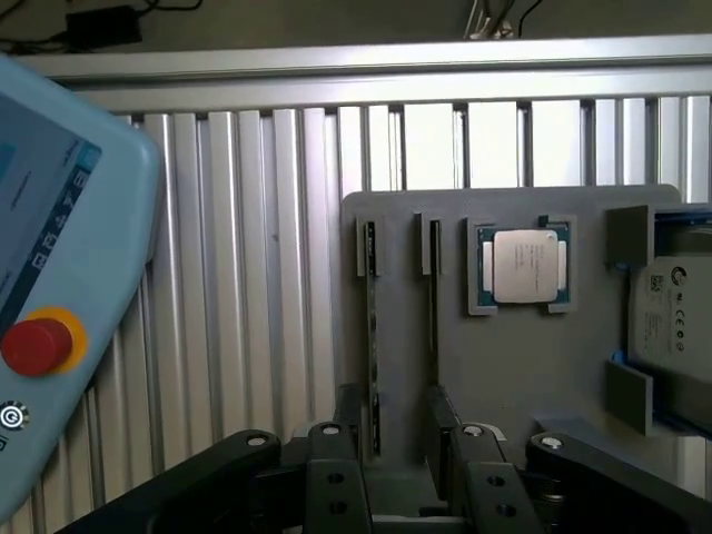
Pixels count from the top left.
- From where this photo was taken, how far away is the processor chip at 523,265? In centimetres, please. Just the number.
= 25.3
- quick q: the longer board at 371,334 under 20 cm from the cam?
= Nope.
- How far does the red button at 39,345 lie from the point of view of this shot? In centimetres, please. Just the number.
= 22.1
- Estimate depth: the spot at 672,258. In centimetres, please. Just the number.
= 22.5
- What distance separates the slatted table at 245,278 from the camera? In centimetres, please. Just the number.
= 27.8
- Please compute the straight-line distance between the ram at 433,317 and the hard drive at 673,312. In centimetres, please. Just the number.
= 12.4
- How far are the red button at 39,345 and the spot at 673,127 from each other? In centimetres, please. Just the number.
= 38.6
